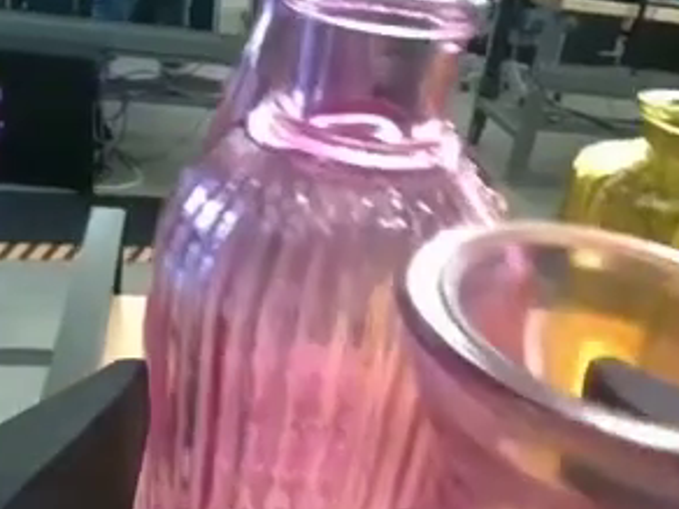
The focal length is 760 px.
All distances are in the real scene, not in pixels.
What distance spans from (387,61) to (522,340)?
42 millimetres

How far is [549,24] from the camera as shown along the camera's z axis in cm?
325.5

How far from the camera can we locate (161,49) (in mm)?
2845

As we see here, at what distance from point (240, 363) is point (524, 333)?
0.04 m

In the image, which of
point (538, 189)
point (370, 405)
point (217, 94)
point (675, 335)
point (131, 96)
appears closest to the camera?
point (675, 335)

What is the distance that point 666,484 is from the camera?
0.202 feet

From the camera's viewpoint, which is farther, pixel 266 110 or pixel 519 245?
pixel 266 110

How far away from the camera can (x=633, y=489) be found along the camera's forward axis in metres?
0.06

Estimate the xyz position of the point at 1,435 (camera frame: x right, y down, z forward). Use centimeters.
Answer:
(-3.6, 1.9, 7.7)

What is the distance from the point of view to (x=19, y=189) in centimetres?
264.3

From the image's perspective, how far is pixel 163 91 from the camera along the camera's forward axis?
3.01 m

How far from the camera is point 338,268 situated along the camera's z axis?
10.5 centimetres

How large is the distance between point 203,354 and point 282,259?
0.02 metres

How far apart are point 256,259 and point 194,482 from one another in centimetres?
3.8

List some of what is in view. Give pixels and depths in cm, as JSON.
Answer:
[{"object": "pink vase", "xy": [577, 468], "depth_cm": 6.2}]

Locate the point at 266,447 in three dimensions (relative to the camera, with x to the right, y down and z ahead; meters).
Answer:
(-0.011, 0.028, 0.110)

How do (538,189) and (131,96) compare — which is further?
(538,189)

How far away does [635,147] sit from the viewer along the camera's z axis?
0.729 ft
